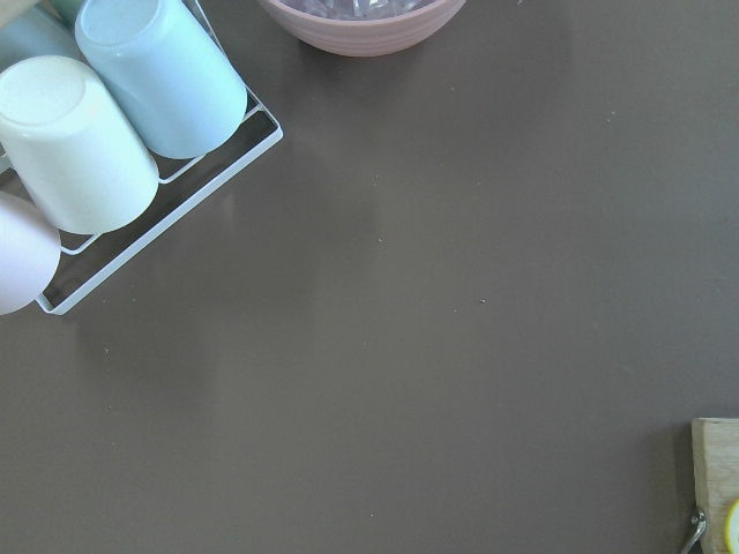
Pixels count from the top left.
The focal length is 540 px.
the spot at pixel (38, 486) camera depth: 390 mm
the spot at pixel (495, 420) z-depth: 388 mm
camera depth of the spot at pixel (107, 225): 328 mm
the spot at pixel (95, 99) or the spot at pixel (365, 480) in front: the spot at pixel (95, 99)
